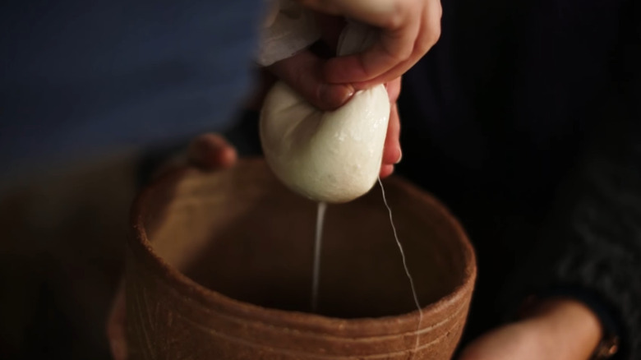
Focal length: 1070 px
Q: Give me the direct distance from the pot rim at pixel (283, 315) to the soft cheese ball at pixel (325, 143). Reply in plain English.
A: Best guess: 4.6 inches.
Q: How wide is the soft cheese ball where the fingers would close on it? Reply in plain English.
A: I'd say 3.1 inches.
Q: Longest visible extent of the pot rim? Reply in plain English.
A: It's 8.2 inches long.
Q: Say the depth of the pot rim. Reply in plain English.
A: Estimated at 25.1 inches.
